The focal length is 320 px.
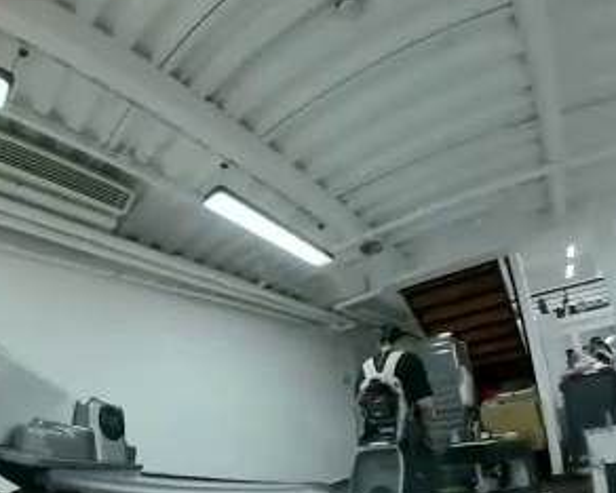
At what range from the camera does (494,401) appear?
7.523ft

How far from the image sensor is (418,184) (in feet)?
7.986

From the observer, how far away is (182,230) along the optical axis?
9.668 feet

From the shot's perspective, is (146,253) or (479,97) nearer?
(479,97)

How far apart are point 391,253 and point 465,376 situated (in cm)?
152.5

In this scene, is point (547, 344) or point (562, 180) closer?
point (562, 180)

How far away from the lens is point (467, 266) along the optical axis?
3.041 meters

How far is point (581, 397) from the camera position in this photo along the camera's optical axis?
1875 mm

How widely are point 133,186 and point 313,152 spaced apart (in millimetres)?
1322

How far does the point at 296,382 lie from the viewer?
358.9 cm

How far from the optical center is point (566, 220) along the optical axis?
7.749 ft

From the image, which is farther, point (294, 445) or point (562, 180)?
point (294, 445)

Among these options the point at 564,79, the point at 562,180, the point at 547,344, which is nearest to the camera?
the point at 564,79

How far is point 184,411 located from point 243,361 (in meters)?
0.827

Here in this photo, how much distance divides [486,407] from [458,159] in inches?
83.15

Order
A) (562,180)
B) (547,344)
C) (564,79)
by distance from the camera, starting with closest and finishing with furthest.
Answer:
(564,79) < (562,180) < (547,344)

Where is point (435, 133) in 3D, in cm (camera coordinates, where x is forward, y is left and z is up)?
(201.9, -78.5, 77.7)

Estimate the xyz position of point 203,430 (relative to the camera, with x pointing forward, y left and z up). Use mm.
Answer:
(2534, 1002, -1525)

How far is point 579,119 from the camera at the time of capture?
1.669 m

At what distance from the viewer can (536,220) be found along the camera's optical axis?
99.50 inches

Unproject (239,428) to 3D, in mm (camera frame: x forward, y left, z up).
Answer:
(2781, 743, -1672)

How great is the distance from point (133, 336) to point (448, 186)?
2784 millimetres

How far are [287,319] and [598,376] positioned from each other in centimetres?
342.5
